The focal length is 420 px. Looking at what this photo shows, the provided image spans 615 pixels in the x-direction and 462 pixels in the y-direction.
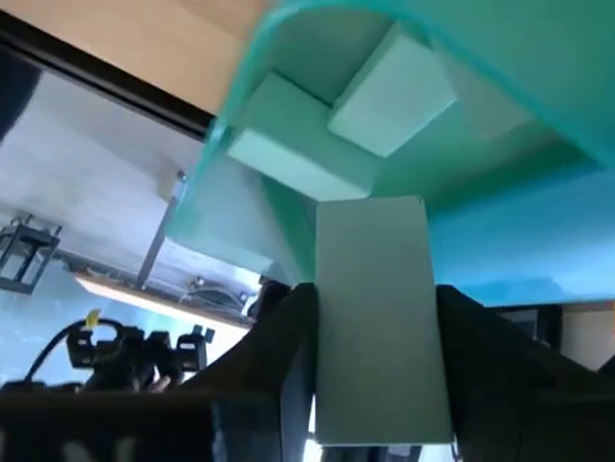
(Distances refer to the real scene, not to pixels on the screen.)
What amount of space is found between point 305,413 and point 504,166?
13.4cm

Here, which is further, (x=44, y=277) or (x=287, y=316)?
(x=44, y=277)

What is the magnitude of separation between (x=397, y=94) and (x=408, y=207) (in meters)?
0.061

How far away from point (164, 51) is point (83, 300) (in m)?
3.942

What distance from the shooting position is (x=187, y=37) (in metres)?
0.185

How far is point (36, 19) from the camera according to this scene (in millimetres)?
206

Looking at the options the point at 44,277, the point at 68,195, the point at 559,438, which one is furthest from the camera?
the point at 44,277

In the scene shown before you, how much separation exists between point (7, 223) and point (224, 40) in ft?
13.580

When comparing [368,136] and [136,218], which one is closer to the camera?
[368,136]

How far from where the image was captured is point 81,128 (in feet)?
6.755

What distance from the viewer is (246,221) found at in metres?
0.242

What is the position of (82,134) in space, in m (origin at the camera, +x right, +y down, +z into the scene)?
(-1.087, -0.470, 2.101)

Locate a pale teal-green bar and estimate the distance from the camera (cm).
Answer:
(370, 308), 9.6 cm

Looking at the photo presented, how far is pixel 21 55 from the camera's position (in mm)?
227

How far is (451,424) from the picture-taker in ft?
0.271

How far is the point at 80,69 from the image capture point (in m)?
0.224

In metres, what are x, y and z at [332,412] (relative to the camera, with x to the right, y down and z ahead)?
(0.005, 0.037, 0.086)

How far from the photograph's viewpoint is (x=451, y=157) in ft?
0.601
